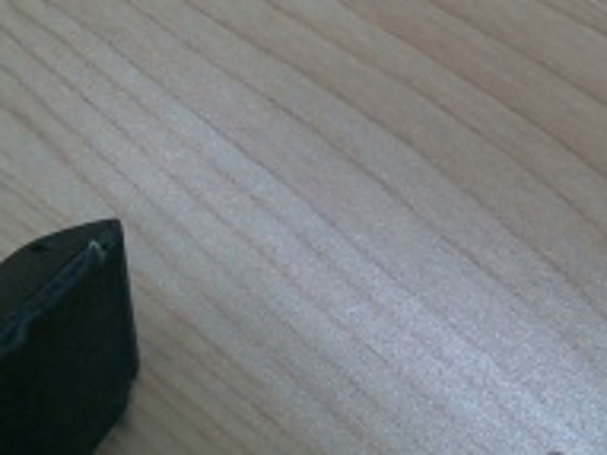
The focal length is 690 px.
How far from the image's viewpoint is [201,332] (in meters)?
0.10

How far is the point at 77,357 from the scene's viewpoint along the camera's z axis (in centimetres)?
7.7

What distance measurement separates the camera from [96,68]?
0.421ft

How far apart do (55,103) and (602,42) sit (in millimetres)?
98

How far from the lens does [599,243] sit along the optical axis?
0.10 metres

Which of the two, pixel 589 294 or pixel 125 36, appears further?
pixel 125 36

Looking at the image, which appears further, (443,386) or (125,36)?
(125,36)

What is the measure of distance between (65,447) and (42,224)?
0.05m

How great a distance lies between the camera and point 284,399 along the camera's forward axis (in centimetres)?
9.9

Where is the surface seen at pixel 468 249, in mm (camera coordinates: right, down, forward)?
(26, 3, 105)

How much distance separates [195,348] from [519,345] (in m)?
0.05

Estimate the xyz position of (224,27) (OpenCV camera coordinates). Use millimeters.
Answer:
(-14, -37, 129)

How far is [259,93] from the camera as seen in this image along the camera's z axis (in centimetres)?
12.2

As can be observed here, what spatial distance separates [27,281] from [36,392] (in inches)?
0.45

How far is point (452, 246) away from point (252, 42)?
0.05 metres

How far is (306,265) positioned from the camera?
0.11m

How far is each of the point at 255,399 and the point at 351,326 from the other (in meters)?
0.02

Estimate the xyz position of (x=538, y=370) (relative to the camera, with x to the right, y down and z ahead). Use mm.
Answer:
(34, 20, 95)

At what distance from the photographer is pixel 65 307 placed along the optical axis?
0.243ft

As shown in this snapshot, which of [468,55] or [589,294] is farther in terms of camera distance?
[468,55]

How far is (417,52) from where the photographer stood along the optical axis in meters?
0.12
